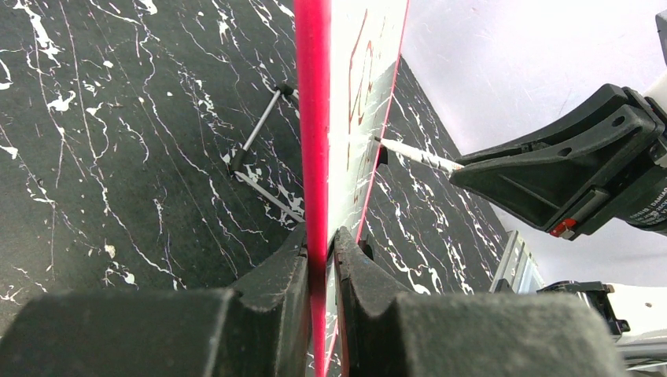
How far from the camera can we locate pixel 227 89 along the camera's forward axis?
342 millimetres

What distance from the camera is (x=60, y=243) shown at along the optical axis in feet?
0.663

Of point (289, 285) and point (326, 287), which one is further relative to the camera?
point (326, 287)

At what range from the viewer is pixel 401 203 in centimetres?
48.0

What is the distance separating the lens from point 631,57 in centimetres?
55.1

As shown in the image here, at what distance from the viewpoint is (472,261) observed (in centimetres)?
55.6

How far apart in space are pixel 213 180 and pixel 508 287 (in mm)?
553

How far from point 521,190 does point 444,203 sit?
0.321 m

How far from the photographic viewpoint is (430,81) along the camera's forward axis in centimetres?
73.5

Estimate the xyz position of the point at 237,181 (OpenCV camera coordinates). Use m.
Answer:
(-0.081, -0.009, 0.305)

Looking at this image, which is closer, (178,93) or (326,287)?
(326,287)

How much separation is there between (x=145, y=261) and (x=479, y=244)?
54.4cm

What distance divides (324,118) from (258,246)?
236 mm

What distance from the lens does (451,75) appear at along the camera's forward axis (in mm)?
709

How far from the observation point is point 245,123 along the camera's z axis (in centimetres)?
33.9

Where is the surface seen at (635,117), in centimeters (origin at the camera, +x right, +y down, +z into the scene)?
(18.2, -4.4, 19.8)

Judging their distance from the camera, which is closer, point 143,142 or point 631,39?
point 143,142
